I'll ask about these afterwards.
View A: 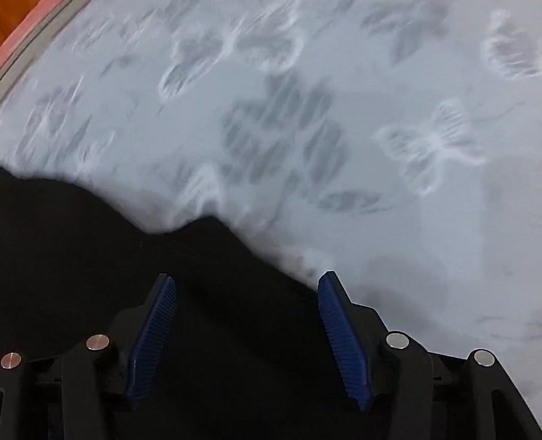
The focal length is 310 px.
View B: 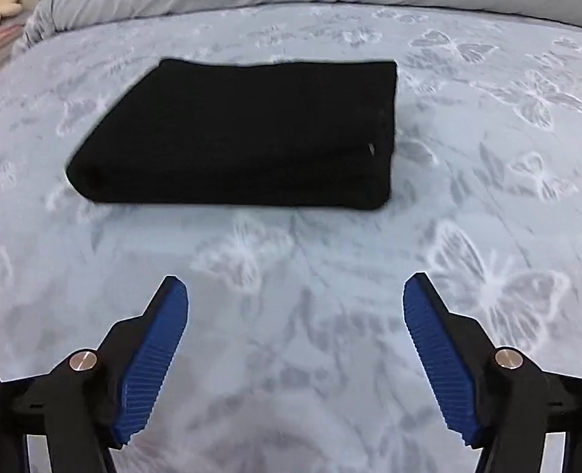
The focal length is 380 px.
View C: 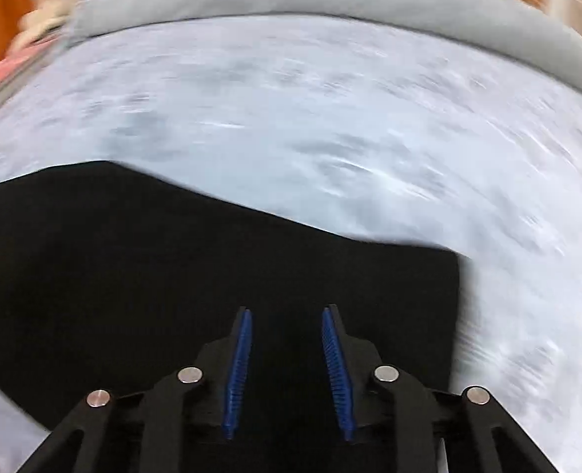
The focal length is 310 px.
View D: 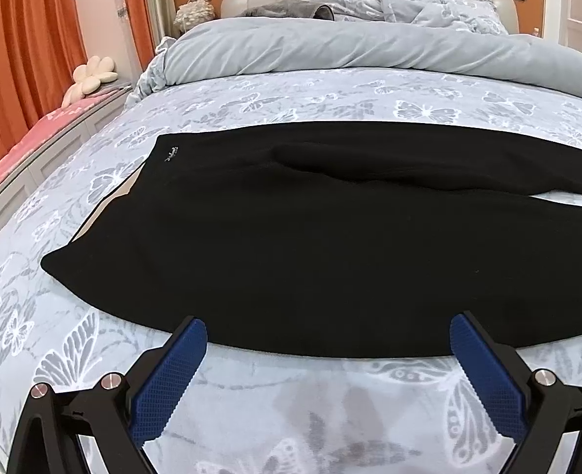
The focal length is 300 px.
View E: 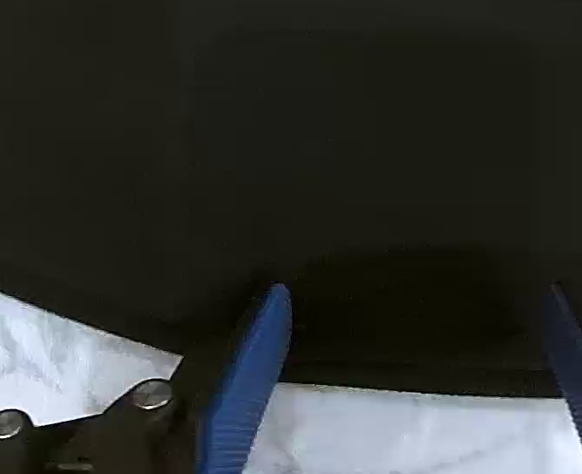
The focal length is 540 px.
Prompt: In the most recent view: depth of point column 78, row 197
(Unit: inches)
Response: It's 4.5 in away.

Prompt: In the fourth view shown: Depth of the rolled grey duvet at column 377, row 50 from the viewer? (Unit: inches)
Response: Around 29.9 in.

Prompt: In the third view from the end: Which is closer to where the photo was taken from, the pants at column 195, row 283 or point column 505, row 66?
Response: Pretty sure it's the pants at column 195, row 283.

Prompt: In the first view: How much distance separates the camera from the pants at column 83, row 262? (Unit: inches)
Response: Its depth is about 7.3 in.

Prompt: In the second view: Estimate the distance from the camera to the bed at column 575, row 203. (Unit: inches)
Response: It's roughly 11.0 in from the lens.

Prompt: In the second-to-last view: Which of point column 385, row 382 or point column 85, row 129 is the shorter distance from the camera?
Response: Point column 385, row 382.

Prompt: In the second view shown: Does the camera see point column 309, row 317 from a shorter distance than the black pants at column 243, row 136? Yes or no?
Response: yes

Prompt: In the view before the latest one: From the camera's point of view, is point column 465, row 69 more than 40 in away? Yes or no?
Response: no

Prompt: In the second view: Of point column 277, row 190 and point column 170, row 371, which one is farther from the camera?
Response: Point column 277, row 190 is the farther one.

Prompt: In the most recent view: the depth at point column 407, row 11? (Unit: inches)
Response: Looks like 5.4 in.

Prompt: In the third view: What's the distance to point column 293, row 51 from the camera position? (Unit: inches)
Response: Its depth is about 17.4 in.

